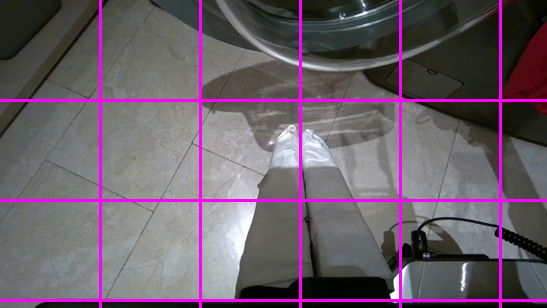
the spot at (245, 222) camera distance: 28 inches
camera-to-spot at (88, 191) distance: 29 inches
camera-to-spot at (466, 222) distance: 28 inches
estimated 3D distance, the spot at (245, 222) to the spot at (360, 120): 17 inches
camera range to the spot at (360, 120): 31 inches
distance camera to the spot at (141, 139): 30 inches
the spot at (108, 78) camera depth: 32 inches
